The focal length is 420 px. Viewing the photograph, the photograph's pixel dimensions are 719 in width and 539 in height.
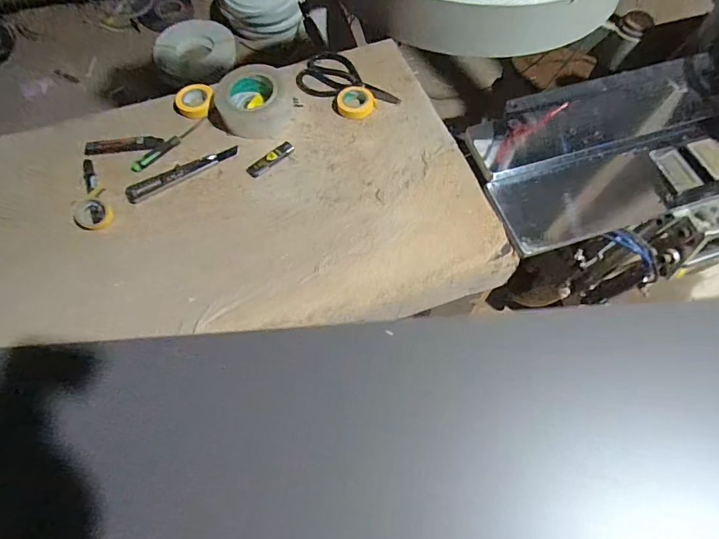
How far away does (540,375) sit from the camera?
103.1cm

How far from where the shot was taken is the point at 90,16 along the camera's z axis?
7.170 ft

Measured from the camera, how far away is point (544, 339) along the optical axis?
3.234 feet

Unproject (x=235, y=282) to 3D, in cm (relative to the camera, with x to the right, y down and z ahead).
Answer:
(-17.7, 1.8, 60.2)

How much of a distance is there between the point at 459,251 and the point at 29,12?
8.544ft

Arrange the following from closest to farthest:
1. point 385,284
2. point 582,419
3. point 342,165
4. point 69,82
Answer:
point 385,284 < point 342,165 < point 582,419 < point 69,82

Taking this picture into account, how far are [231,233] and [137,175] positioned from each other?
0.661 feet

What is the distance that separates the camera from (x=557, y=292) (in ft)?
4.24

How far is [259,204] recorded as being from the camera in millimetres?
660

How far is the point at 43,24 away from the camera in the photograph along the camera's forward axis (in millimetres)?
2073

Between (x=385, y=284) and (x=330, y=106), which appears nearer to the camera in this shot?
(x=385, y=284)

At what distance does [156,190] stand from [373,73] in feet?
1.43

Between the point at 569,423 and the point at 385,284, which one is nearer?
the point at 385,284

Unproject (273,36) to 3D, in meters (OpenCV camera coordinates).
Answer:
(-0.459, -1.251, 2.256)

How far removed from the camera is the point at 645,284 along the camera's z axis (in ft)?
2.55

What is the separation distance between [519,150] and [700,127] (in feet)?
1.42

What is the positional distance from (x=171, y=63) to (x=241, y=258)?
184.3cm

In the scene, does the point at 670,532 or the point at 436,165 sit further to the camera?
the point at 670,532

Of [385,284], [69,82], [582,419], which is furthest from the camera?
[69,82]

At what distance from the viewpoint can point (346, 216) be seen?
0.65m

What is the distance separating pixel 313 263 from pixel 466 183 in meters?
0.28

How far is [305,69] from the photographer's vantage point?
779mm

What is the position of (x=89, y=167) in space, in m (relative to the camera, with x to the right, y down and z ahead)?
(-0.443, -0.167, 0.690)
